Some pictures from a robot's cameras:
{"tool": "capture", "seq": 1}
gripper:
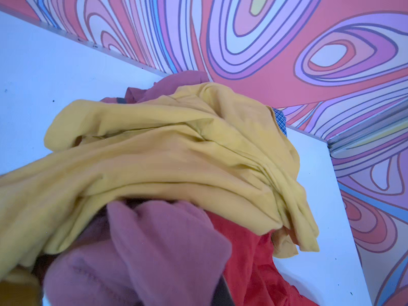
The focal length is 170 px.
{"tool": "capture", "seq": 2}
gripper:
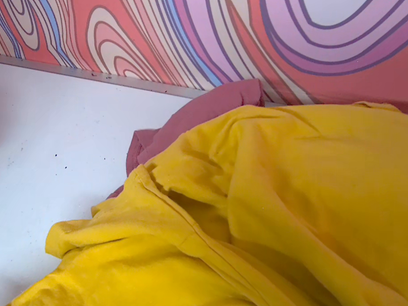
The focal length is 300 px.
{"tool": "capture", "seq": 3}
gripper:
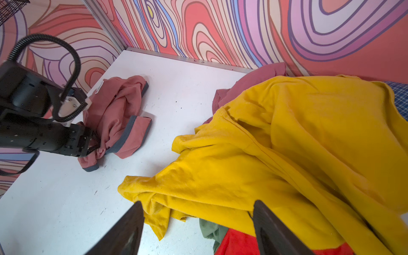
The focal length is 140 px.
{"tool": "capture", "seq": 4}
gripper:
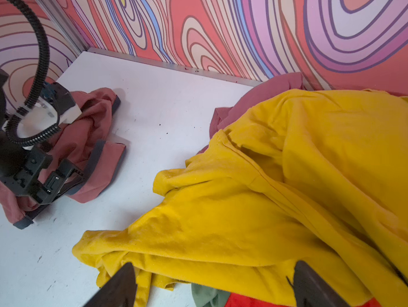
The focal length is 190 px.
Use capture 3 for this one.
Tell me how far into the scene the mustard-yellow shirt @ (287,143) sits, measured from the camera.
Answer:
~18.9 cm
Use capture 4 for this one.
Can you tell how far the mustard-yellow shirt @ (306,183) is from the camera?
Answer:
~19.3 cm
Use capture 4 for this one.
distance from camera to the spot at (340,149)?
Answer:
~20.2 cm
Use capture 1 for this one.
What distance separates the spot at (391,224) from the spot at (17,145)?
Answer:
~79.0 cm
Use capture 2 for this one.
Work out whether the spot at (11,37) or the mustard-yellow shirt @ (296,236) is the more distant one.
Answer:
the spot at (11,37)
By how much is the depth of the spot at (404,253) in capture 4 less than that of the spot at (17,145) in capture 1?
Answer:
10.6 cm
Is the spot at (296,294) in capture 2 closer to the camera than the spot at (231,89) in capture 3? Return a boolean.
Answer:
true
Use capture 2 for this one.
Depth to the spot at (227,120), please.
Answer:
~33.2 cm
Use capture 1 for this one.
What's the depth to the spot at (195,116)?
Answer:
~19.6 cm
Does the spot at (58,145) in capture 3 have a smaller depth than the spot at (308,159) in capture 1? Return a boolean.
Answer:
true
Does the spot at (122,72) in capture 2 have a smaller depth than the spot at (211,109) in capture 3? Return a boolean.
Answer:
false
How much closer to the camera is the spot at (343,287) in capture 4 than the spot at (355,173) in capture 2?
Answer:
11.6 cm
